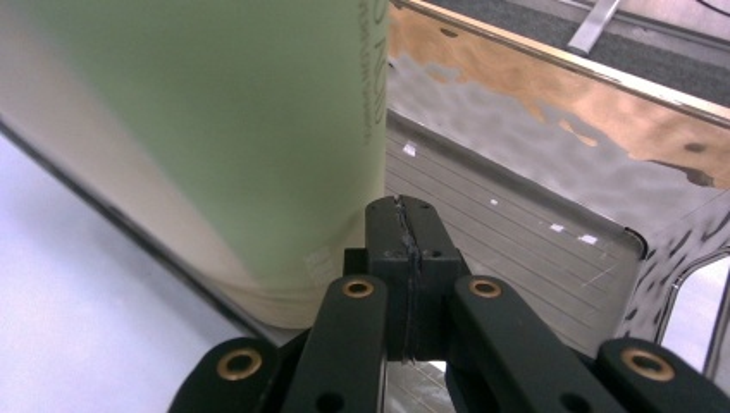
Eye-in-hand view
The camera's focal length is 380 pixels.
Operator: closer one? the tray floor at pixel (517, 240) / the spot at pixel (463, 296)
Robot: the spot at pixel (463, 296)
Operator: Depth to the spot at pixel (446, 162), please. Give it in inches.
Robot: roughly 8.6 inches
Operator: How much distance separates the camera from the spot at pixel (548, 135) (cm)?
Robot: roughly 18.1 centimeters
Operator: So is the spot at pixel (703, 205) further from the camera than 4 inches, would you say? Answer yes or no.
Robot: yes
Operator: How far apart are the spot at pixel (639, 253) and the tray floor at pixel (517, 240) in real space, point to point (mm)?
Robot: roughly 60 millimeters
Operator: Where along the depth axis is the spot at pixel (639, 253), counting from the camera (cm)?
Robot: roughly 18.6 centimeters
